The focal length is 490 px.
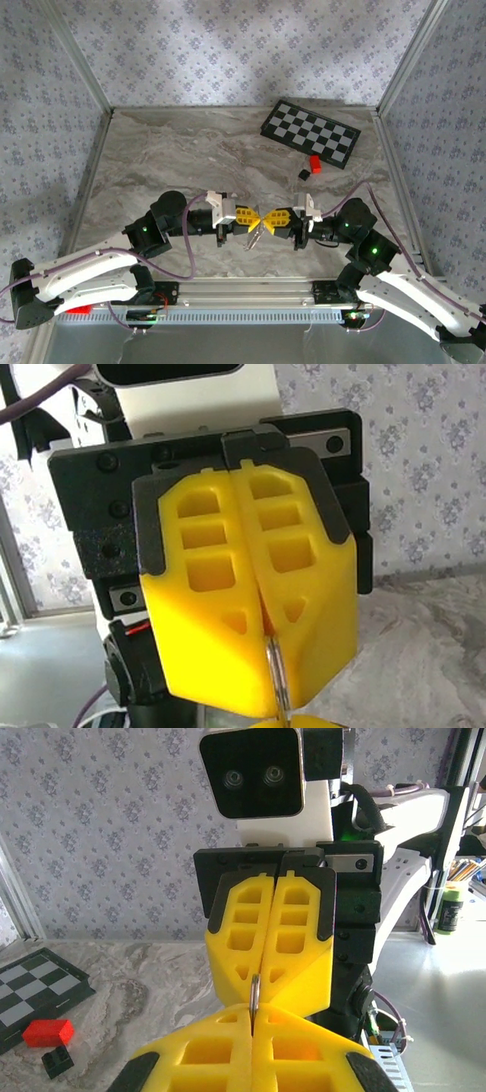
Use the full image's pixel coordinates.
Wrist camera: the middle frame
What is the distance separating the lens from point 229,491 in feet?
0.42

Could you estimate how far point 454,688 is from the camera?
21.20 inches

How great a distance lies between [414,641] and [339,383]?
0.38 m

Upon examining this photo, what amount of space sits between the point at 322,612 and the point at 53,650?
0.68 meters

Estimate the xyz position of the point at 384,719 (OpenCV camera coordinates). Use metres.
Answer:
(0.154, 0.190, 0.510)

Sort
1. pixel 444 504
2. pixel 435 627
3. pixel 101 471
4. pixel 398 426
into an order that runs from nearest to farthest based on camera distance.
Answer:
pixel 101 471, pixel 435 627, pixel 398 426, pixel 444 504

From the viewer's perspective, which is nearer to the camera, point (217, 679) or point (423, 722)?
point (217, 679)

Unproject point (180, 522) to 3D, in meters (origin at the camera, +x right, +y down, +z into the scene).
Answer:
(-0.015, -0.006, 0.121)

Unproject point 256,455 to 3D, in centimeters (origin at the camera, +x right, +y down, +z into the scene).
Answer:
(0.4, -2.6, 14.0)

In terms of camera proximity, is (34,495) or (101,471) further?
(34,495)

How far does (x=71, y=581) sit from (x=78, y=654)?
0.498ft

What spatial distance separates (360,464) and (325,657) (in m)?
0.09

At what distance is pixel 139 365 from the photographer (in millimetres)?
137

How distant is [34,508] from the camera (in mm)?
749

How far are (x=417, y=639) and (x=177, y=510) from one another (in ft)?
1.92

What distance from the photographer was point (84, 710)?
56.4 cm

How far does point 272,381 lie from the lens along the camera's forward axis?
0.17 m

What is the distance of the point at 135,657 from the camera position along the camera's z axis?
442 mm

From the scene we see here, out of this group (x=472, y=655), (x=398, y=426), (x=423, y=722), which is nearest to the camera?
(x=423, y=722)

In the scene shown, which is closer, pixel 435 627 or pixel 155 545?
pixel 155 545

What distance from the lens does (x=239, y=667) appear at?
96 millimetres

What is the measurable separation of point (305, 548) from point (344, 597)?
0.01 metres

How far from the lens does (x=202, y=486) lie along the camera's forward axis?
0.425ft
